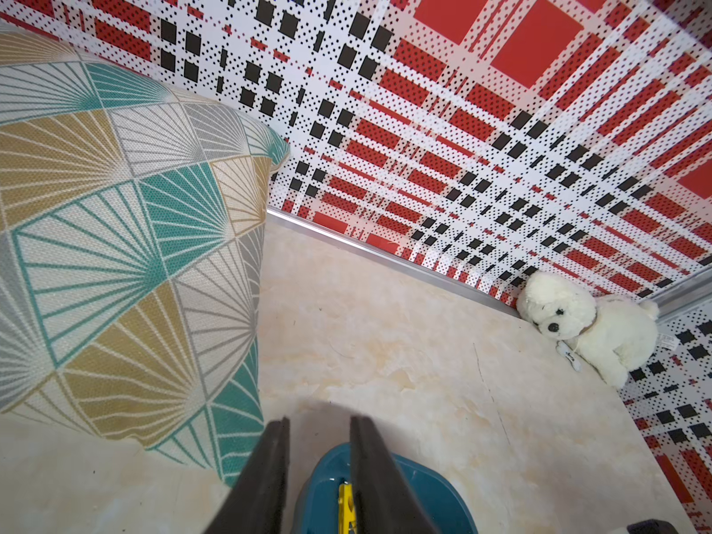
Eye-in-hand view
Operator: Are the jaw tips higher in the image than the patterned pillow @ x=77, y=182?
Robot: No.
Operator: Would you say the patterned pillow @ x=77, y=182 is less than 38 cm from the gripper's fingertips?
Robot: Yes.
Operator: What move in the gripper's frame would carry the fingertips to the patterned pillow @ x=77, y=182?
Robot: Left: 15.1 cm, up: 4.6 cm, forward: 12.8 cm.
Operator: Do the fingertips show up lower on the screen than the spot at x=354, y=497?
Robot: No.
